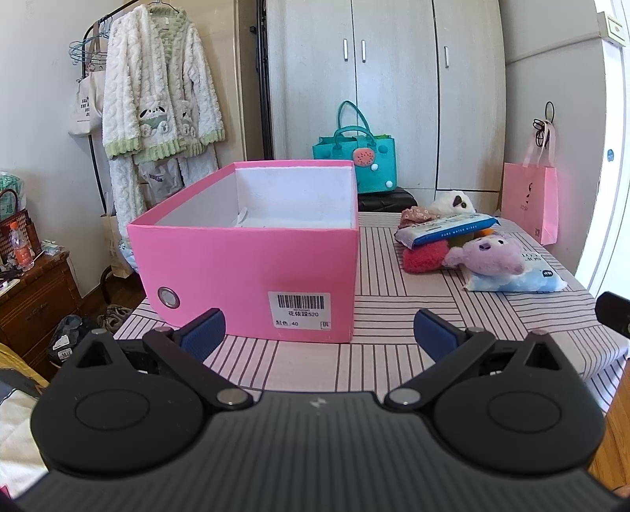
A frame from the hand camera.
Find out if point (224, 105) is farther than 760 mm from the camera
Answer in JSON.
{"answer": true}
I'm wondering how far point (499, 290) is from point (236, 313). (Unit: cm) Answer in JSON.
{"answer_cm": 29.4}
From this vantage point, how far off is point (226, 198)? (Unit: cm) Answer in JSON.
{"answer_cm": 45.8}
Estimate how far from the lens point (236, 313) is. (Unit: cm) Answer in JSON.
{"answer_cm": 24.7}
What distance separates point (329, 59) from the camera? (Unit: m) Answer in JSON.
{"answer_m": 1.023}
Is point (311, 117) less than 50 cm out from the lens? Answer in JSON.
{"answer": false}
